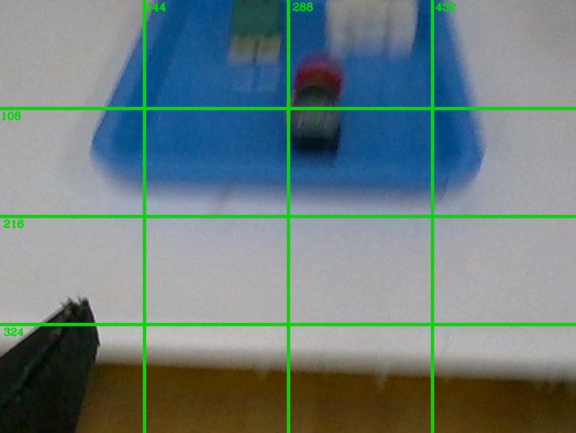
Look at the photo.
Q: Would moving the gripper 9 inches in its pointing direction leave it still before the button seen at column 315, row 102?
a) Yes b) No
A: a) Yes
